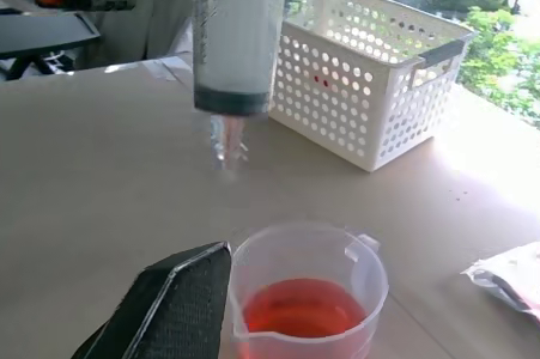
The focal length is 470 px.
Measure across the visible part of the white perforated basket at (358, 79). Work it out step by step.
Actual size: about 20.1 cm
Edges: (332, 150), (388, 0)
Size in the image = sqrt((388 - 332)^2 + (150 - 0)^2) = 160 px
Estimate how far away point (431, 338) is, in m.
0.382
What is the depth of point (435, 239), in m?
0.475
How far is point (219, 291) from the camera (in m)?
0.097
